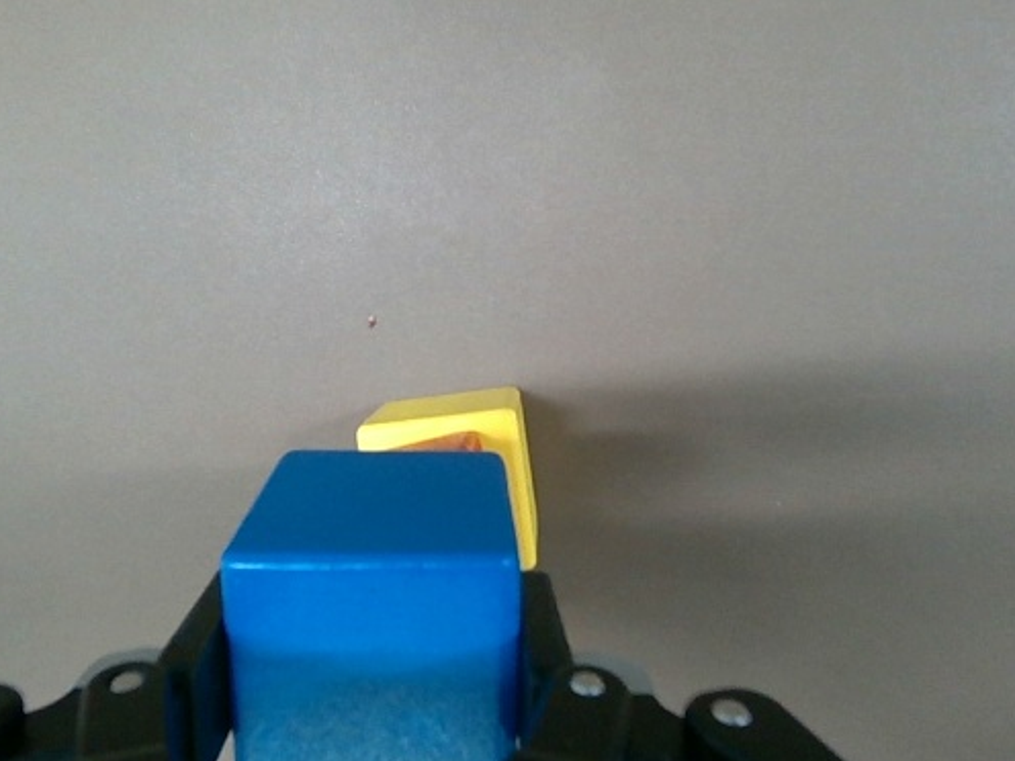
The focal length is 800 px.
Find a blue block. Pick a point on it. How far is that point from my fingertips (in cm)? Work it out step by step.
Where the fingertips would meet: at (386, 616), depth ≈ 16.4 cm
Blue block: at (373, 561), depth ≈ 12.9 cm
Forward = object depth - fingertip depth = 12.9 - 16.4 = -3.5 cm
Right of the fingertips ≈ 0.0 cm
Down from the fingertips ≈ -2.2 cm
Total distance = sqrt(forward^2 + right^2 + down^2) = sqrt((-3.5)^2 + 0.0^2 + (-2.2)^2) = 4.1 cm
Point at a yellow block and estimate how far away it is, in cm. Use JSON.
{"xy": [490, 416], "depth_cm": 23.9}
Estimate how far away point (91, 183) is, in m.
0.294
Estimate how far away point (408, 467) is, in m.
0.166
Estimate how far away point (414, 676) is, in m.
0.130
